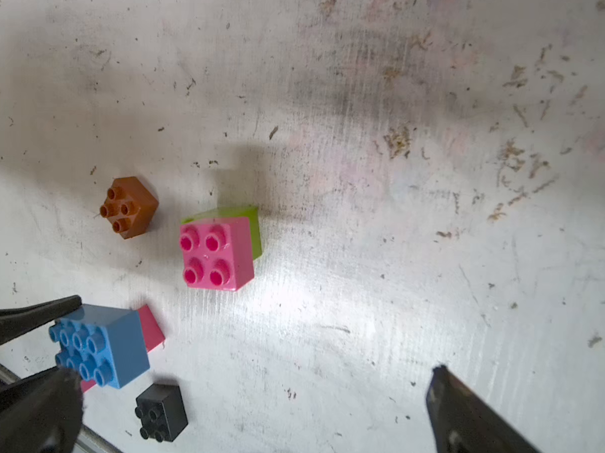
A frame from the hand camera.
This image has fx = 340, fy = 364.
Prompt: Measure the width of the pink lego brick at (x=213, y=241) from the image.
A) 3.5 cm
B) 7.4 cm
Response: A)

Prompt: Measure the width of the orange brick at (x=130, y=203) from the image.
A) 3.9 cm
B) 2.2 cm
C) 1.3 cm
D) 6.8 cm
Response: A)

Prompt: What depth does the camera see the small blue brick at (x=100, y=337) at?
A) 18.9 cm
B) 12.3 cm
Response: A)

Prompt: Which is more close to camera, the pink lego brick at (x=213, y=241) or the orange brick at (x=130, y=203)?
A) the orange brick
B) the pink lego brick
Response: B)

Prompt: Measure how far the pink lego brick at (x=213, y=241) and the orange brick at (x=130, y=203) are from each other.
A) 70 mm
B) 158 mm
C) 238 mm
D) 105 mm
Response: D)

